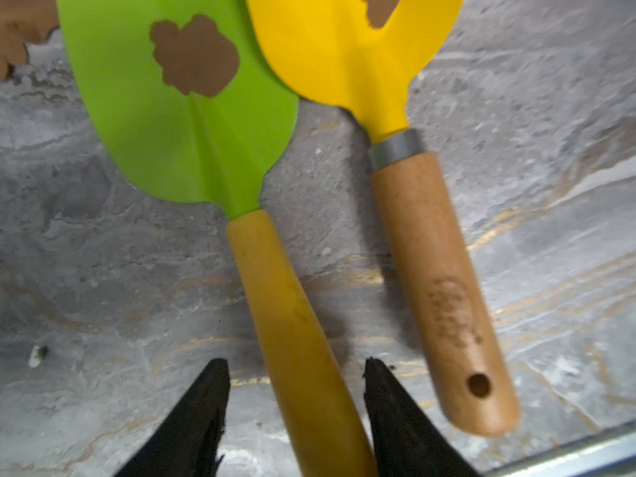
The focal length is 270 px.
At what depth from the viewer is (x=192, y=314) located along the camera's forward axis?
4.39 inches

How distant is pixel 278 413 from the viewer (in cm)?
12.1

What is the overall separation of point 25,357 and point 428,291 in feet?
0.562

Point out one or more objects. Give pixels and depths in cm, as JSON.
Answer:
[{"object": "brown wooden handle", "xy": [436, 270], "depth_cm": 8.6}, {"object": "leaf-shaped green trowel", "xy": [187, 136], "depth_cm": 9.6}]

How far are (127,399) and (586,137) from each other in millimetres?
212

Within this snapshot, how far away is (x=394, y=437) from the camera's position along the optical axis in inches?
2.94

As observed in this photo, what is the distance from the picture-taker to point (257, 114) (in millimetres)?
97

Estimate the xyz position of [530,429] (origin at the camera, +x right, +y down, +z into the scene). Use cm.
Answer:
(9.0, 7.6, 12.5)

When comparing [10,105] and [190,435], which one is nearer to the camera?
[190,435]

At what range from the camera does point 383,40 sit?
92 millimetres

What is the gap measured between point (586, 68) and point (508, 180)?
0.044 metres

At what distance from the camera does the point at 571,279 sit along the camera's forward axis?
114 millimetres

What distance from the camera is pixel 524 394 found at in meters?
0.122

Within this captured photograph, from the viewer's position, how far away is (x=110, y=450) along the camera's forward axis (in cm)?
12.2

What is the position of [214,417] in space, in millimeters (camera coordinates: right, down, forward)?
(-34, 54, 87)

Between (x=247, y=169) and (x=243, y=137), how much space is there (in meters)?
0.011

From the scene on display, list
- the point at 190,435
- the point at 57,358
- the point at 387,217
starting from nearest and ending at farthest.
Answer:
the point at 190,435 < the point at 387,217 < the point at 57,358

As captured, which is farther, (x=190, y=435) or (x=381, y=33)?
(x=381, y=33)
